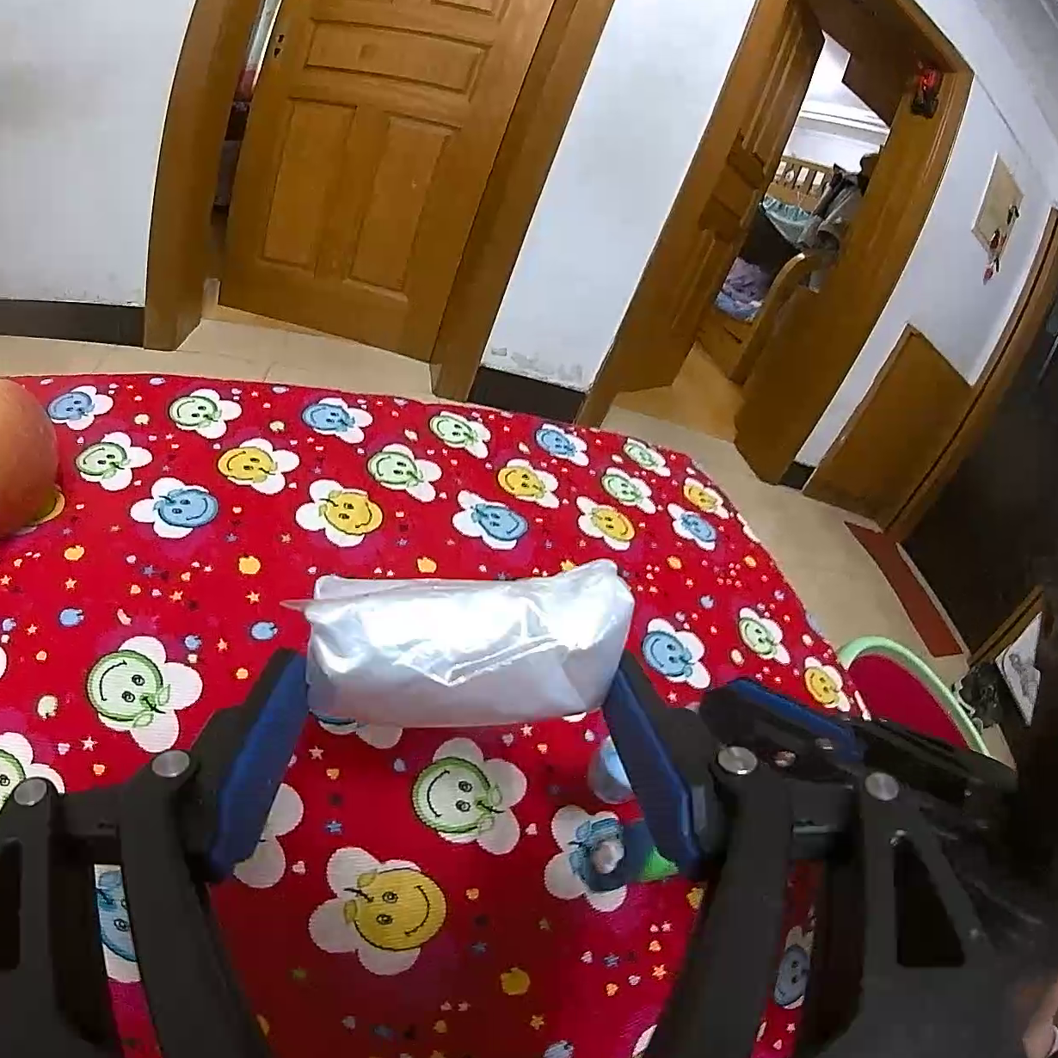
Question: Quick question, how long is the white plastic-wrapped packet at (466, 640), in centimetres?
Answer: close to 6.6 centimetres

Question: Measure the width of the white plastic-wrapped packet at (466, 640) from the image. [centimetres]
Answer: My estimate is 3.2 centimetres.

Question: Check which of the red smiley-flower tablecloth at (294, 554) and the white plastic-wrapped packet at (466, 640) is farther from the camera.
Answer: The red smiley-flower tablecloth, it's more distant.

